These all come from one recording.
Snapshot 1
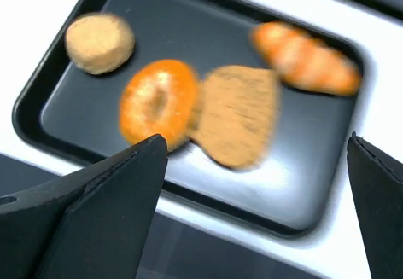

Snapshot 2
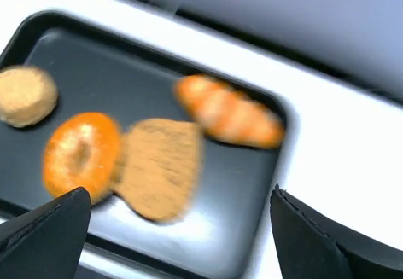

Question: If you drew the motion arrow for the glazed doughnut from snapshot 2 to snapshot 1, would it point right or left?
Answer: right

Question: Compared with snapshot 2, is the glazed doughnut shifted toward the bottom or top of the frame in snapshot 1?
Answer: top

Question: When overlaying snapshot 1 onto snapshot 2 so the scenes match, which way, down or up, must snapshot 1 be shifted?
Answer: down

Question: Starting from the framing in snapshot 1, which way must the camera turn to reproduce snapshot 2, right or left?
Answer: right

